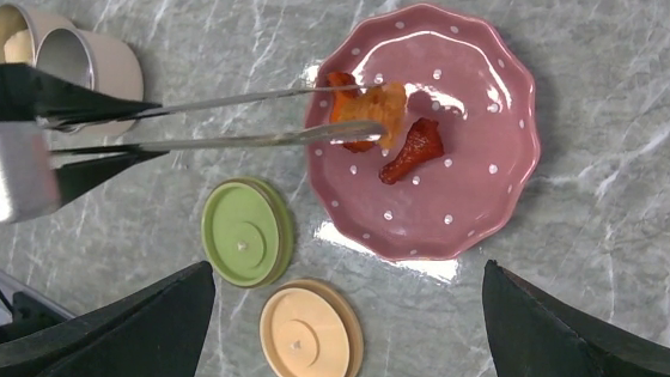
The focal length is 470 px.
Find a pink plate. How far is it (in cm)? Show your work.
Pixel: (473, 170)
Edge pixels: (424, 4), (424, 259)
Size in the image = 259 - 4 = 255 px
Actual size: about 19.1 cm
Distance = focal length * actual size / size in the image = 470 * 19.1 / 255 = 35.2 cm
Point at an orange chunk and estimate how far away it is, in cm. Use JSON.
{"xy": [371, 110], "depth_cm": 32.2}
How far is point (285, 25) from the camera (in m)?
0.434
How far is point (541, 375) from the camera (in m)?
0.098
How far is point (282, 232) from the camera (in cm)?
44.8
